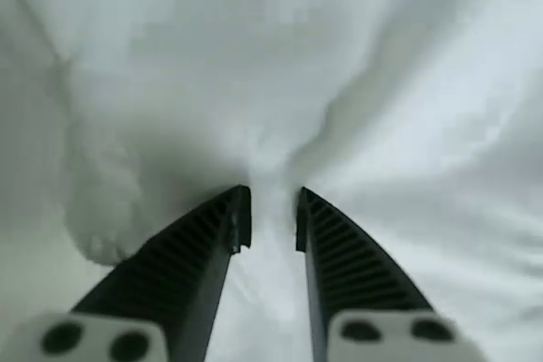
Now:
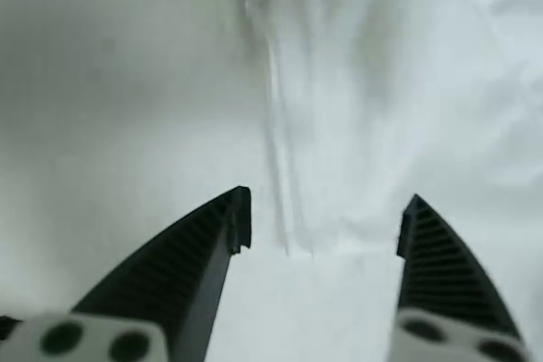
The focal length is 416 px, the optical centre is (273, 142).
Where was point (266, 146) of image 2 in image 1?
hidden
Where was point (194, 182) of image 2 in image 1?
hidden
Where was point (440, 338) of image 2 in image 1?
on the gripper
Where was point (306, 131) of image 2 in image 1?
hidden
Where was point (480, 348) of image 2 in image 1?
on the gripper
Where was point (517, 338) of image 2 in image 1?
on the gripper
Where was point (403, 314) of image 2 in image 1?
on the gripper
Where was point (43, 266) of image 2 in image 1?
out of view
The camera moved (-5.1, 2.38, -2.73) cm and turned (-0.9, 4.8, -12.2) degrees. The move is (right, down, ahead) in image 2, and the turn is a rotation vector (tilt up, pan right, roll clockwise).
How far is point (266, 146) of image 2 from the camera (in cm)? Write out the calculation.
Same point in image 1: hidden, so can't triangulate
Depth by eye ≈ 16.5 cm
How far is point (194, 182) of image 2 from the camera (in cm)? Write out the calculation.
Same point in image 1: hidden, so can't triangulate
Depth by eye ≈ 16.9 cm
